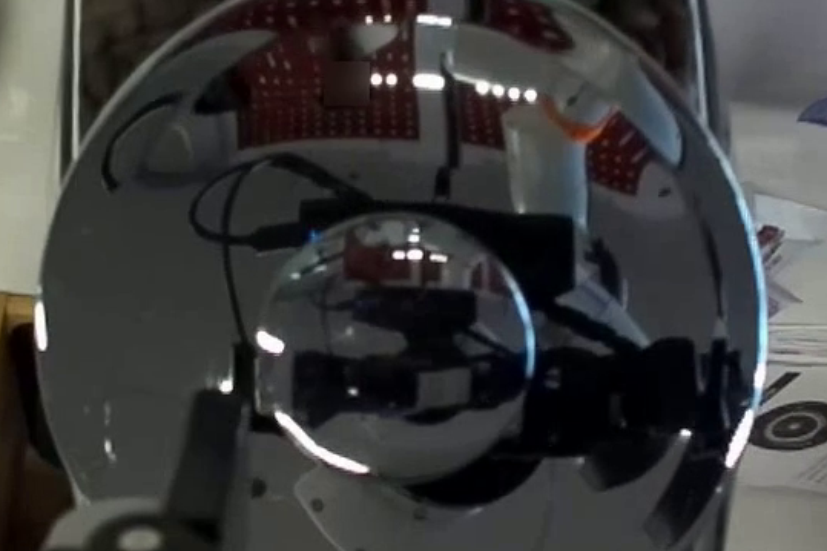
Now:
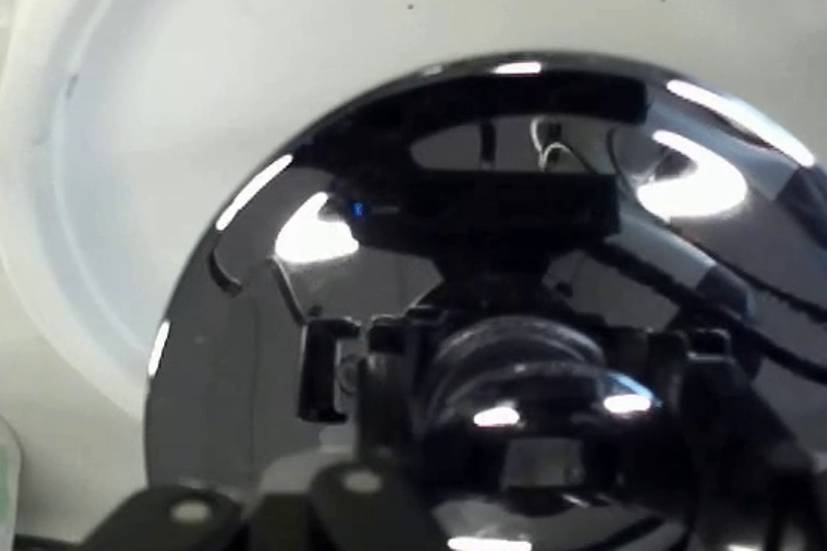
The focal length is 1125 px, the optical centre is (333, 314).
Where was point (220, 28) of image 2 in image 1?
out of view
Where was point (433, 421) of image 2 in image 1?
moved
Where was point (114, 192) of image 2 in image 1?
out of view
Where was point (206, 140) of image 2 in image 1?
out of view
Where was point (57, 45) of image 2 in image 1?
out of view
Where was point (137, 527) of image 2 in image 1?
on the gripper
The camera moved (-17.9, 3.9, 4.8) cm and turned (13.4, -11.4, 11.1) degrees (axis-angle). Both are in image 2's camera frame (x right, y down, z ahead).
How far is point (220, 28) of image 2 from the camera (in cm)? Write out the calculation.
Same point in image 1: out of view, so can't triangulate
Estimated depth: about 26.8 cm
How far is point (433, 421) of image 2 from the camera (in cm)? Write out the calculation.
Same point in image 1: it moved, so can't triangulate
Estimated depth: about 16.1 cm
